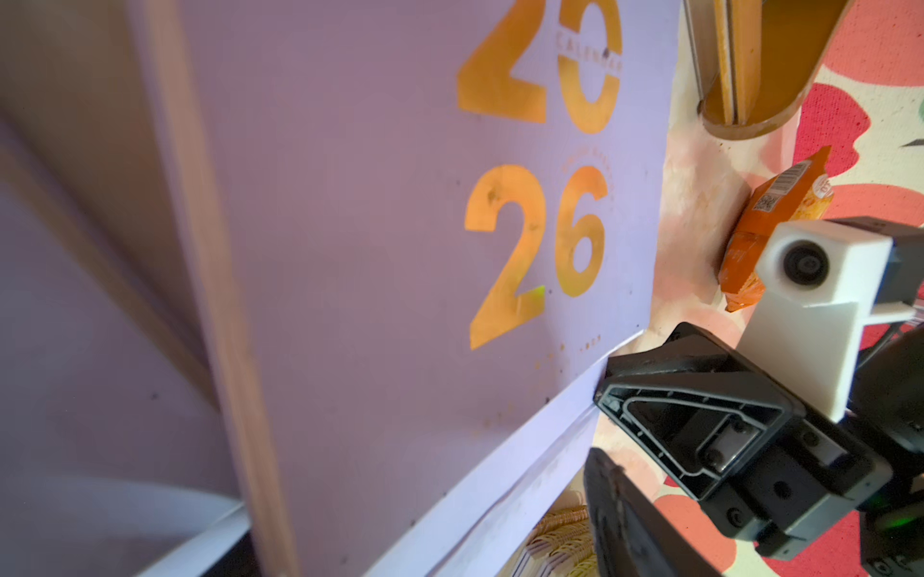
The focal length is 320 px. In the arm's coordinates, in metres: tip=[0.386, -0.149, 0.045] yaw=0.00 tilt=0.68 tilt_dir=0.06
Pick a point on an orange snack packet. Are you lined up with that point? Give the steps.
Orange snack packet: at (794, 197)
Going straight down, the gripper lands at: (404, 403)
Gap right in the picture: about 0.360 m
Gap up in the picture: about 0.030 m
Picture right, in the arm's axes = (cos(yaw), sin(yaw)) = (cos(0.00), sin(0.00)) = (1.000, 0.000)
Picture up, in the arm's axes = (-sin(yaw), cos(yaw)) = (0.000, 1.000)
Move = gap right * picture right + gap up * picture up = 0.360 * (1.000, 0.000) + 0.030 * (0.000, 1.000) = (0.360, 0.030) m
Target = tip + move = (0.386, -0.149) + (0.360, 0.030) = (0.746, -0.119) m
Distance to move = sqrt(0.360^2 + 0.030^2) = 0.361 m
Lined up (within 0.02 m)? 0.361 >= 0.02, so no
